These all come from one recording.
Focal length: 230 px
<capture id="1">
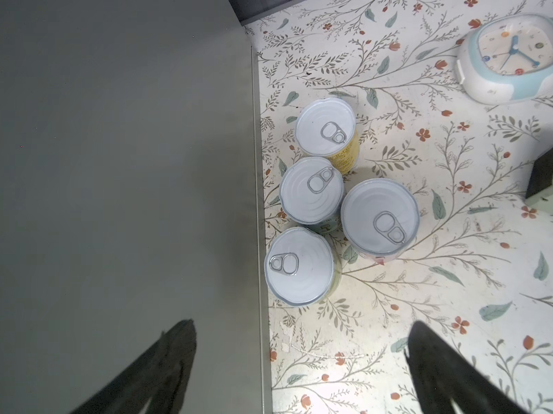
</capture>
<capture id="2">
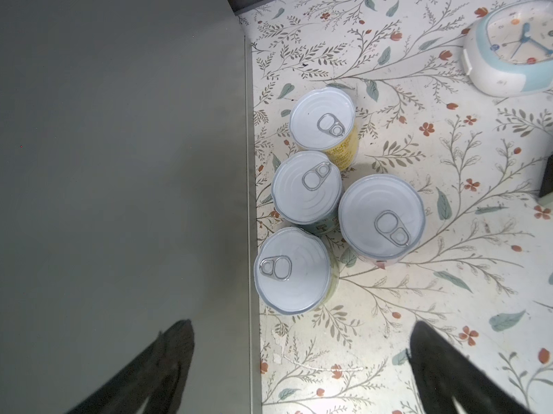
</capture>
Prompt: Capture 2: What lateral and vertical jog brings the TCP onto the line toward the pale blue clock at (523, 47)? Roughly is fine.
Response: right: 243 mm, then up: 114 mm

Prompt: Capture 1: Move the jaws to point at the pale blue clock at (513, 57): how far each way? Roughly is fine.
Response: right: 250 mm, then up: 107 mm

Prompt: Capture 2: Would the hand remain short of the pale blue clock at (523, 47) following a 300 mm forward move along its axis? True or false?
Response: false

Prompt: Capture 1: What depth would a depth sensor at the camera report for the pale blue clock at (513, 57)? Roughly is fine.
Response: approx. 269 mm

